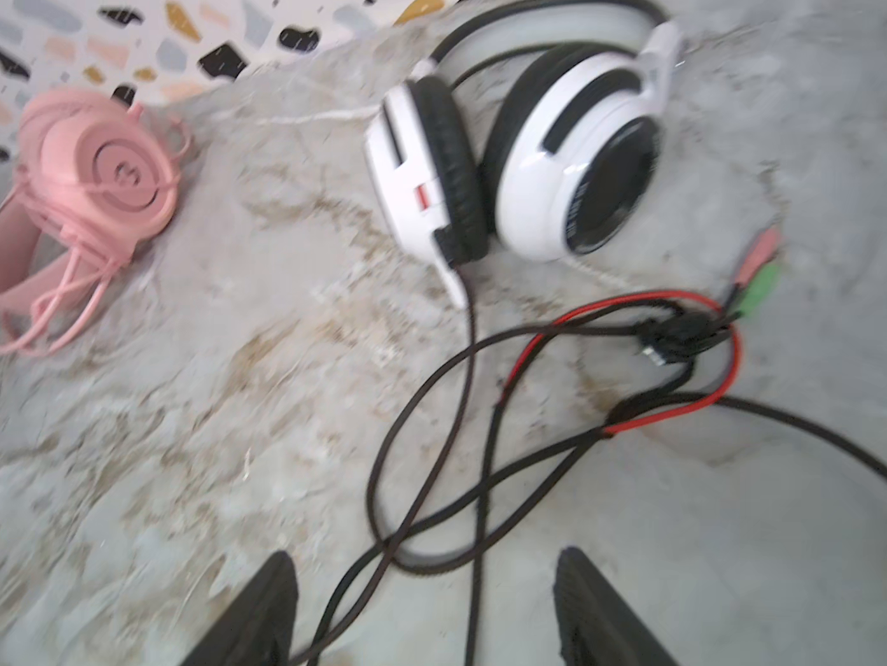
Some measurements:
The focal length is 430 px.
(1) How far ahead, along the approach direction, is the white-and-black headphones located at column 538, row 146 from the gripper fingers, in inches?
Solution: approx. 5.5 in
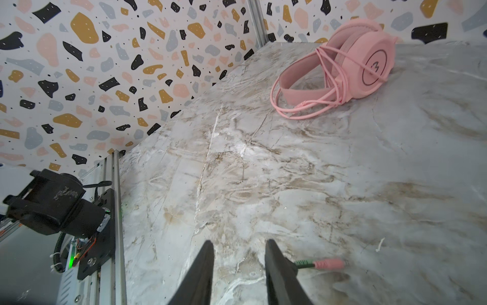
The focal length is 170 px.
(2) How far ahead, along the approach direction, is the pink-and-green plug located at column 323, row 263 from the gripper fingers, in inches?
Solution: approx. 2.3 in
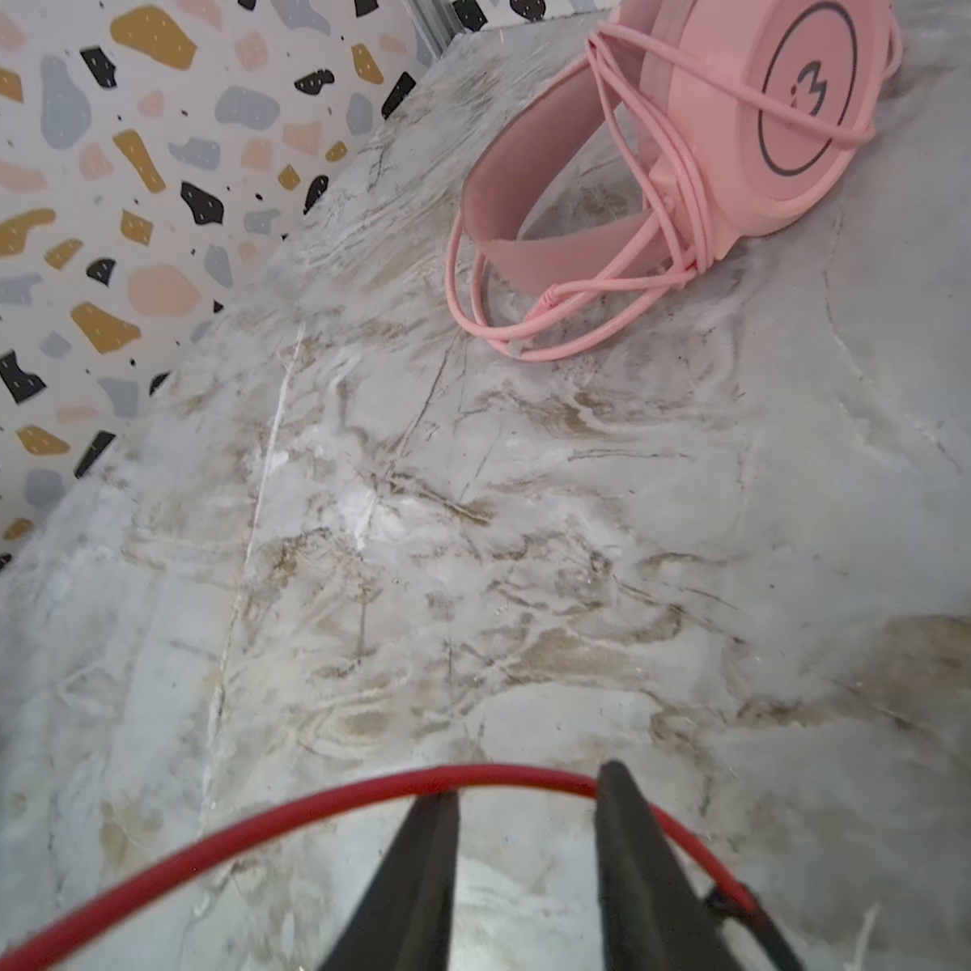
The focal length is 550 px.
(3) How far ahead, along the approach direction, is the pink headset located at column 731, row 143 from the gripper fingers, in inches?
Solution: approx. 6.8 in
